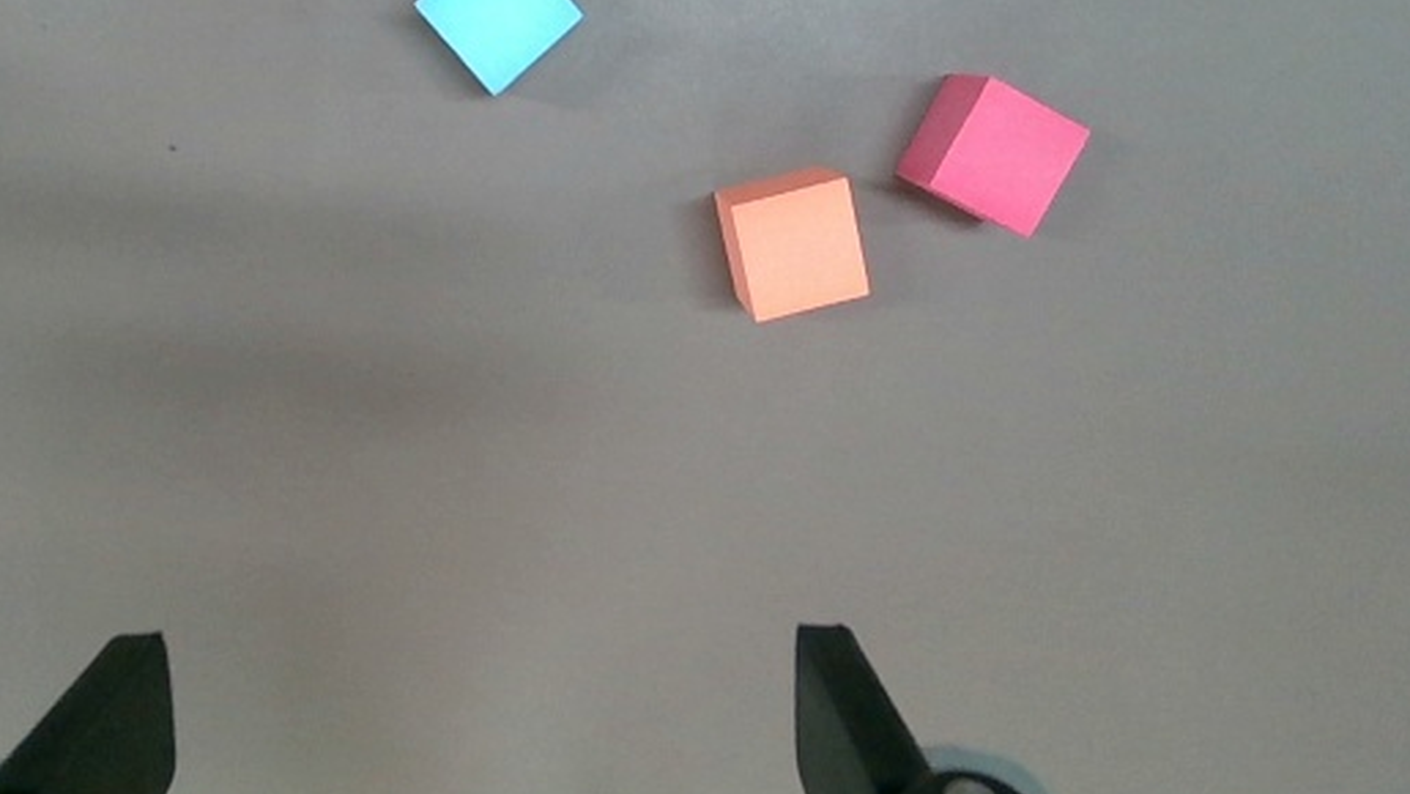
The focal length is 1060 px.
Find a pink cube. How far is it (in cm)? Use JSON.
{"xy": [995, 149], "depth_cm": 53.1}
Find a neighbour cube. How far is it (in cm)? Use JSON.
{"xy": [795, 245], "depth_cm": 53.6}
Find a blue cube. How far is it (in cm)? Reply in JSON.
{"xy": [496, 4], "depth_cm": 51.6}
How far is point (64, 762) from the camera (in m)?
0.116
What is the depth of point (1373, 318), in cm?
60.7
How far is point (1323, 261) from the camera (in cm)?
60.1
